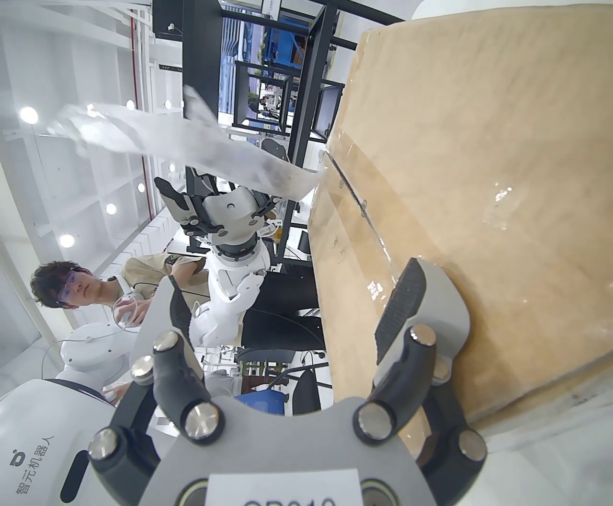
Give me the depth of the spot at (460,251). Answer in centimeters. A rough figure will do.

Roughly 9 centimeters.

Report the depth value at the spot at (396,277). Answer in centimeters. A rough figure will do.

The depth is 13 centimeters.

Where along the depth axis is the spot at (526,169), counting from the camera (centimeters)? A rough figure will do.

Looks like 7 centimeters.

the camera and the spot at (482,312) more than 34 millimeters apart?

Yes.

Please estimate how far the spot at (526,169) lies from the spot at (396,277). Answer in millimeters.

My estimate is 76 millimeters.

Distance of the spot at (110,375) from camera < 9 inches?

No.

